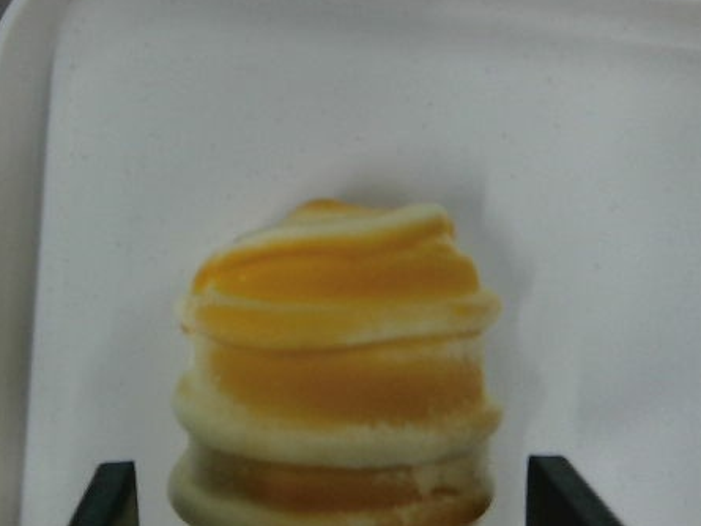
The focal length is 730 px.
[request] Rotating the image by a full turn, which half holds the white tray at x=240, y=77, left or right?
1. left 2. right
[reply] 1.
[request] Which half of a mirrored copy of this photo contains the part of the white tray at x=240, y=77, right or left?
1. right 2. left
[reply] 1.
